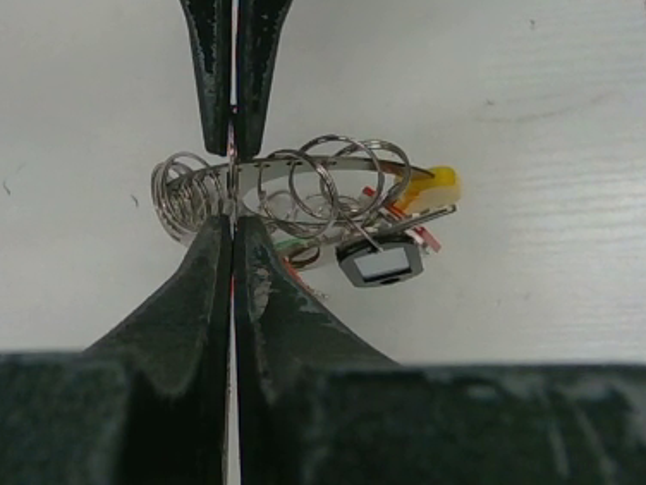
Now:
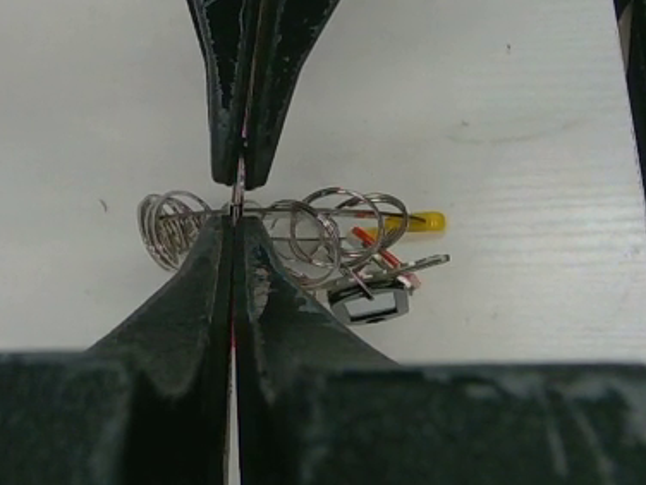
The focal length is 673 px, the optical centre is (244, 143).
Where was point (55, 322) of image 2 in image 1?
[92, 316]
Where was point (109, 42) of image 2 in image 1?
[133, 40]
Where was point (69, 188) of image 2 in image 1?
[101, 185]
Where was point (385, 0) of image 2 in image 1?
out of view
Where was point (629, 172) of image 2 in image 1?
out of view
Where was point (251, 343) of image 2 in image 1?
on the gripper
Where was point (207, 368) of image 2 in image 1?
on the gripper
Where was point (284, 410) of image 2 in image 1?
on the gripper
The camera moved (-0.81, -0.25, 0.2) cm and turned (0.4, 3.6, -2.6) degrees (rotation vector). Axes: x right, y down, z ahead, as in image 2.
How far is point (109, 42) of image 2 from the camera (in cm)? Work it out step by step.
In image 1: (133, 40)
Lens distortion: small
With the camera's turn undone = (133, 40) rotated by (-0.4, -3.6, 2.6) degrees = (94, 38)
Shift in x = 94 - 109 = -15 px
Pixels from centre = 94 - 244 = -150 px
Depth = (focal length * move right - pixels from centre * move ahead) / shift = (673 * (-0.81) - (-150) * 0.2) / (-15) = (-545.13 - (-30)) / (-15) = -515.13 / (-15) = 34.3 cm
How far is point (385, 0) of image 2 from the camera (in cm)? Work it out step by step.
In image 1: out of view, so can't triangulate
Estimated depth ~ 31.3 cm
